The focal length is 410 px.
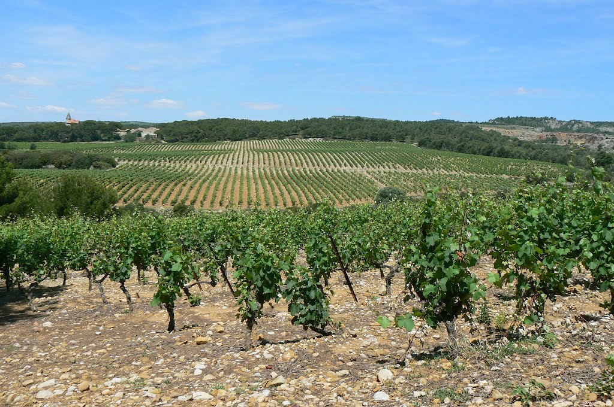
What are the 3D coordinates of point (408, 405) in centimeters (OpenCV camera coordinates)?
(107, 214, 434)

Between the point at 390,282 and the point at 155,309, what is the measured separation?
269 inches

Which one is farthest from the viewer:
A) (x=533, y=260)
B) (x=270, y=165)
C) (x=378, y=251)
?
(x=270, y=165)

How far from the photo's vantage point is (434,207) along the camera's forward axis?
17.6 ft

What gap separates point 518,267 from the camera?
21.5 feet

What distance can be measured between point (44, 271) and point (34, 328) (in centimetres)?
479

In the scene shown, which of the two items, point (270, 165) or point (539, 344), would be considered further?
point (270, 165)

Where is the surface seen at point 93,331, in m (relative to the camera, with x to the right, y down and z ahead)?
(-5.11, 3.08, 9.84)

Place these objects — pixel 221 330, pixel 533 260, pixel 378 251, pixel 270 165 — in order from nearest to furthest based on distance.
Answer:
pixel 533 260
pixel 221 330
pixel 378 251
pixel 270 165

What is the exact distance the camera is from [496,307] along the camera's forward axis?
799cm

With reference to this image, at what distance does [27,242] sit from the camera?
13695 mm

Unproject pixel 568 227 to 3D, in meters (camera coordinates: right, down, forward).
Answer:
(5.42, 0.49, 8.53)

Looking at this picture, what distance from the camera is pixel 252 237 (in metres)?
8.99

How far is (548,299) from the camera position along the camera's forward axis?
8.06 m

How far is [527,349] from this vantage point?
511 centimetres

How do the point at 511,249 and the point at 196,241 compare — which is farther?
the point at 196,241

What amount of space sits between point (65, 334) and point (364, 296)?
24.2ft

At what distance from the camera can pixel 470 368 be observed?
4.95 meters

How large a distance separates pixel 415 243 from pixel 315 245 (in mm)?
4626

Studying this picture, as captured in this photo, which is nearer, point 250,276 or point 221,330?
point 250,276

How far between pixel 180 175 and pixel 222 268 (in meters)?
57.7

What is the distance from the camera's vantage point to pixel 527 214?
659cm

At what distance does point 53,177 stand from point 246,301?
61673 mm
